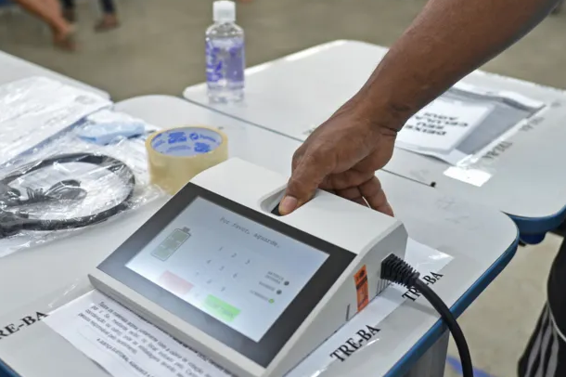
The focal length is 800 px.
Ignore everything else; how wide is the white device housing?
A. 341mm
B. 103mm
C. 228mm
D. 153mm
C
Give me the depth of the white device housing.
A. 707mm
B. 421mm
A
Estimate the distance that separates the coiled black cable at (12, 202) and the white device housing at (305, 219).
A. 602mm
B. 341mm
B
